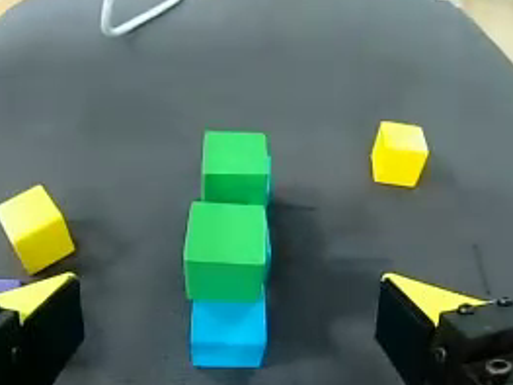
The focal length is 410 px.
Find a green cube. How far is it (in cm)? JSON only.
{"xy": [225, 239], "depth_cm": 15.1}
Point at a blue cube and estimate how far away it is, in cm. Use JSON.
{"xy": [229, 331], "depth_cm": 15.1}
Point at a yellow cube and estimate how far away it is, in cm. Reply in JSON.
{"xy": [30, 217], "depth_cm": 18.5}
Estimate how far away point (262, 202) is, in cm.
19.1
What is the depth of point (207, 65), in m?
0.377
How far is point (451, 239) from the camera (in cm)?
22.6
